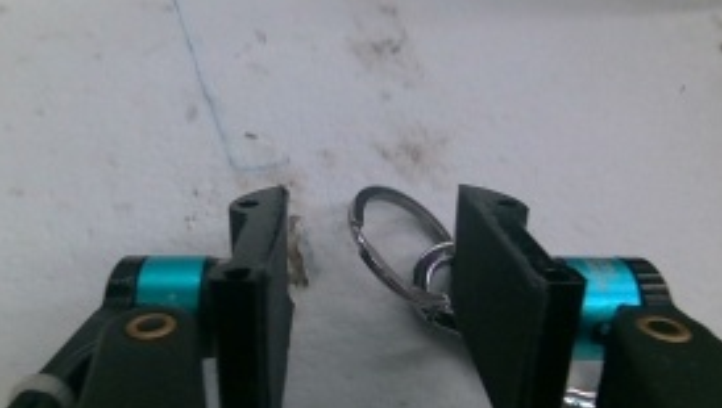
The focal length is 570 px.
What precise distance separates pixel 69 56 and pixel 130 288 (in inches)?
3.55

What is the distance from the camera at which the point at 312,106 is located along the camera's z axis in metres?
0.149

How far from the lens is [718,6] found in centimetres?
21.4

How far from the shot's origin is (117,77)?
142mm

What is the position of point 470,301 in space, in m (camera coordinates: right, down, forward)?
(0.018, 0.016, 0.096)

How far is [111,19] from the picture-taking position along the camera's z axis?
15.3 cm

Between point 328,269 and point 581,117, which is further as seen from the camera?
point 581,117

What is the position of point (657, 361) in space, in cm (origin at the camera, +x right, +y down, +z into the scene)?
(3.4, 1.8, 6.7)

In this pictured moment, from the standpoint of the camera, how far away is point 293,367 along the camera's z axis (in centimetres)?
11.0

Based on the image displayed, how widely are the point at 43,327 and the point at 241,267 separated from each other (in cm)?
5.6

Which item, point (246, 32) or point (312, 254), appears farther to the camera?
point (246, 32)

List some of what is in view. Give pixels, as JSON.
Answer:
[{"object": "key ring", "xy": [401, 251]}]

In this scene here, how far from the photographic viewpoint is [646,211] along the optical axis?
0.151 m

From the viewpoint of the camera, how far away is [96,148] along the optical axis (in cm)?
12.9

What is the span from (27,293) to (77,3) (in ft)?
0.286

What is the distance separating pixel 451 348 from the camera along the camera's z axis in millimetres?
119

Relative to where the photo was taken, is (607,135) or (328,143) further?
(607,135)
